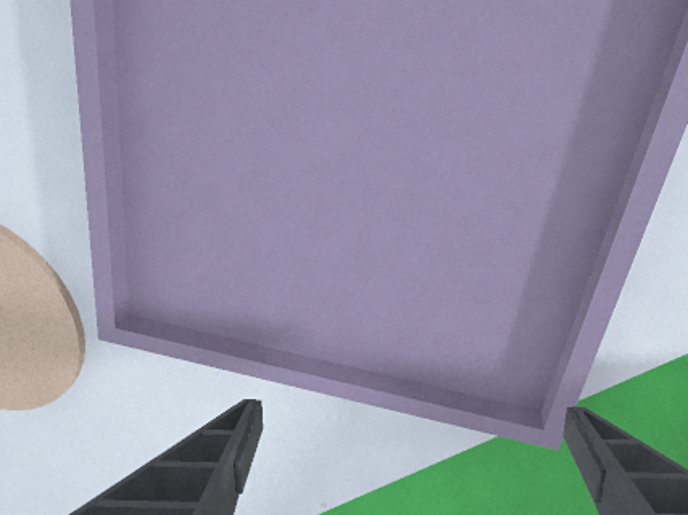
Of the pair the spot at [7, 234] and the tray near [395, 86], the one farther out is the spot at [7, 234].
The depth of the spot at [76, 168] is 21.4 centimeters.
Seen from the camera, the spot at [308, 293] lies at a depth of 21.1 centimeters.
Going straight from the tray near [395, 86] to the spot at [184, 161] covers 7.5 centimeters.
